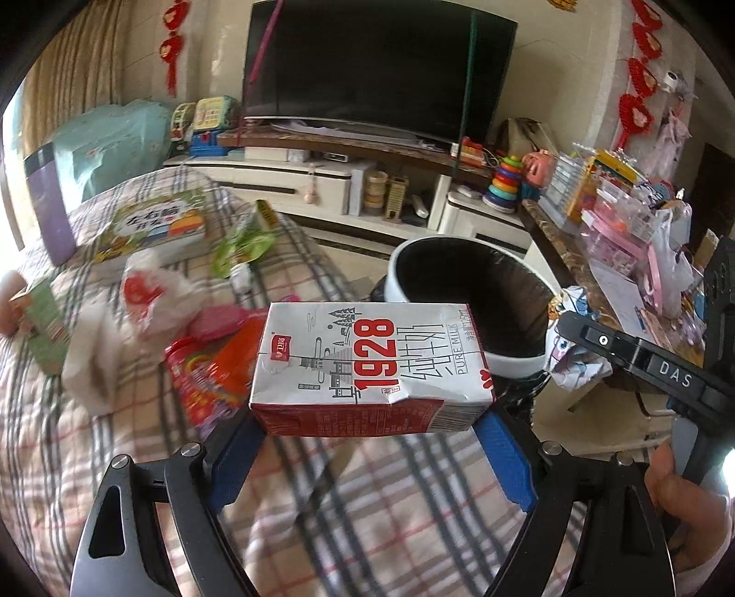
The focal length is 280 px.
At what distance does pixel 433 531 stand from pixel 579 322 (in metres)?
0.156

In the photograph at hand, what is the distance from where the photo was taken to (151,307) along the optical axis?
16.5cm

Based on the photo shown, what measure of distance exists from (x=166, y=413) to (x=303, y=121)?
53.50 inches

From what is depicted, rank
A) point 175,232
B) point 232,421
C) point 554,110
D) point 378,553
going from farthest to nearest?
1. point 554,110
2. point 175,232
3. point 378,553
4. point 232,421

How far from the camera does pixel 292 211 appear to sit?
1164 millimetres

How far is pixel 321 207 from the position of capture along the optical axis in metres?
1.133

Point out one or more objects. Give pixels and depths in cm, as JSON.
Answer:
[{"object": "table", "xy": [368, 496], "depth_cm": 14.9}, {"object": "green wrapper", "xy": [244, 244], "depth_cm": 27.9}, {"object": "white-and-red plastic bag", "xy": [147, 294], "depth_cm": 16.5}, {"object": "red snack packet", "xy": [212, 372], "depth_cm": 15.8}]

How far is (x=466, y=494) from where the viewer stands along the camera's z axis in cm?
15.3

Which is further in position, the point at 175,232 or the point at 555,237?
the point at 555,237

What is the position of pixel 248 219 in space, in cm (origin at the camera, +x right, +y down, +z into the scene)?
(-14.4, -11.3, 30.0)

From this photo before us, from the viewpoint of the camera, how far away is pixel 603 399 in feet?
2.218

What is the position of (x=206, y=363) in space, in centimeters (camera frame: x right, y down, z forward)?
(-10.7, 3.0, 16.2)

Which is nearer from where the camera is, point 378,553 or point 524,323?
point 378,553

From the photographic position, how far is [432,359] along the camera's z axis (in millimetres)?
96

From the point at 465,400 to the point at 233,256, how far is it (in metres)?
0.270

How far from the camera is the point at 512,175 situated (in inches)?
37.25

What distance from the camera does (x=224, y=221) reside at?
1.101 feet

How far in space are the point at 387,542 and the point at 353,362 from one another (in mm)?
122
